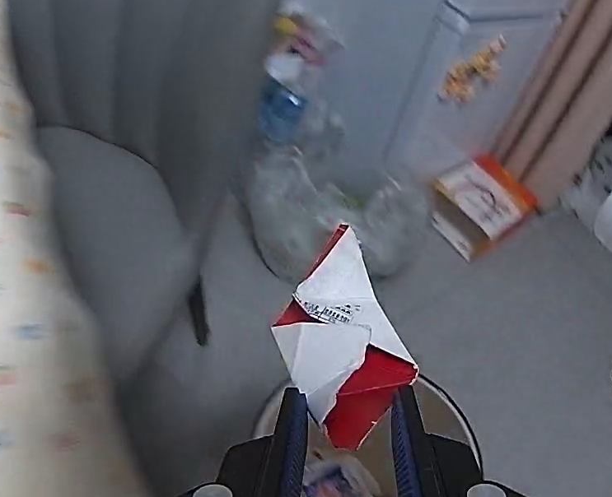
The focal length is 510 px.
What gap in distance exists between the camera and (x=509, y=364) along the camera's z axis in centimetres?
106.0

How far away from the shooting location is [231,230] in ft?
3.79

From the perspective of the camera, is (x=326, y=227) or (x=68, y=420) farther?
(x=326, y=227)

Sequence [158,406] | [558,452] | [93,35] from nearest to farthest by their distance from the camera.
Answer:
[93,35], [158,406], [558,452]

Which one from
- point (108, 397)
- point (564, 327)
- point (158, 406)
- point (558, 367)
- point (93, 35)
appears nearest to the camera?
point (108, 397)

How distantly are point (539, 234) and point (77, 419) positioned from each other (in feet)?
4.70

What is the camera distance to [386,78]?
1.01m

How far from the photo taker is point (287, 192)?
0.98 meters

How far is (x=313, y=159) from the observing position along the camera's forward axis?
3.465 feet

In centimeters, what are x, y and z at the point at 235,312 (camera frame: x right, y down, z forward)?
(-14.5, 12.9, 102.2)

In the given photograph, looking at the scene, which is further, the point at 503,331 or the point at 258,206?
the point at 503,331

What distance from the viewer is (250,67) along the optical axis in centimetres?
43.7

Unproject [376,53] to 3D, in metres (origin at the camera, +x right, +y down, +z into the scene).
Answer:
(0.141, -0.411, 1.004)

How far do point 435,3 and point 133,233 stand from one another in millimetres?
672

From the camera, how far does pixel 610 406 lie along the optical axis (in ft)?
3.40

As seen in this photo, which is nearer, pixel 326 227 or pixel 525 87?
pixel 326 227

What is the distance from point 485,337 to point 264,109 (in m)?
0.70

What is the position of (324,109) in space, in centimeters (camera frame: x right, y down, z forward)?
(4.0, -31.8, 112.5)

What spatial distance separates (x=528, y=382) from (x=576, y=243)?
1.878 feet

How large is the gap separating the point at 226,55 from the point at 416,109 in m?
0.63

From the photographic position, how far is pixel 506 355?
3.527 ft

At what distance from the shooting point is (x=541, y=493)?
87.3cm

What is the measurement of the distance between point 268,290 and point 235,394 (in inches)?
9.85
